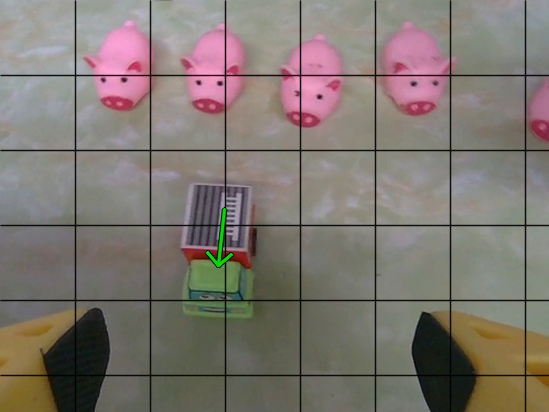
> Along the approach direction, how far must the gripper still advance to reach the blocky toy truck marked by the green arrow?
About 6.3 cm.
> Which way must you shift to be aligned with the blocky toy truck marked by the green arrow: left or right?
Left.
